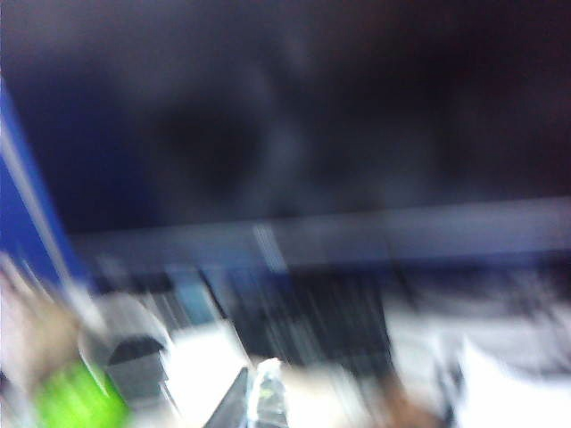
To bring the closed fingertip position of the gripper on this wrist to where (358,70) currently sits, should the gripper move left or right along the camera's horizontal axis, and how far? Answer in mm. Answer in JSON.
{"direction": "right", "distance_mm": 70}

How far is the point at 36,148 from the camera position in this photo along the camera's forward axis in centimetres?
52.8

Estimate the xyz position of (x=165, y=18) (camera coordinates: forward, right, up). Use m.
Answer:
(0.398, -0.122, 0.190)

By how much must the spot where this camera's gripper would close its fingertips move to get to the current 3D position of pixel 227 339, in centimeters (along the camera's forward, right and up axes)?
(42.5, -7.2, -12.5)

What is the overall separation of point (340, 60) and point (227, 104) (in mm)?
125

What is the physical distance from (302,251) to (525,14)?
29.8 cm

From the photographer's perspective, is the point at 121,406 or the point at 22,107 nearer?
the point at 121,406

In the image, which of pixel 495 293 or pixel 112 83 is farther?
pixel 495 293

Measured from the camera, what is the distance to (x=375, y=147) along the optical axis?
0.395m

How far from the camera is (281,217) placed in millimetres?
456

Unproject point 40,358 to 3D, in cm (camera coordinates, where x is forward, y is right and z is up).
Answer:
(54.1, -33.3, -19.5)

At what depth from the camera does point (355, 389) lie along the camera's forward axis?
406 mm

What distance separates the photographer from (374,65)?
36.2cm

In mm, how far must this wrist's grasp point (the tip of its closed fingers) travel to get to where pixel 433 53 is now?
328

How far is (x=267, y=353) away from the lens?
1.566 ft

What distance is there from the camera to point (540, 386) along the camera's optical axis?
400 millimetres

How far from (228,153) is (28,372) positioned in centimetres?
41.0

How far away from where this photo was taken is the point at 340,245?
445 millimetres

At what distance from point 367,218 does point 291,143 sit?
0.112 meters

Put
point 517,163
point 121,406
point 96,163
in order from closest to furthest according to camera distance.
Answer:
point 517,163
point 121,406
point 96,163

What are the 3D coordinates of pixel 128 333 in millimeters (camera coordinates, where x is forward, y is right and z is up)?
(587, -233, -173)

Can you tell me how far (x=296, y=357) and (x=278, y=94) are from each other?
0.944 feet

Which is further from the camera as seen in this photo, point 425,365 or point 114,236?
point 114,236

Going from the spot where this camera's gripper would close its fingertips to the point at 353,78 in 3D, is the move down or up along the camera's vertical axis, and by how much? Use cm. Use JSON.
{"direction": "up", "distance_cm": 16.0}

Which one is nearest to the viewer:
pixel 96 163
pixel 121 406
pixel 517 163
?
pixel 517 163

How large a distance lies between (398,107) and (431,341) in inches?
11.43

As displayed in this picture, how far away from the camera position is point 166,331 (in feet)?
1.865
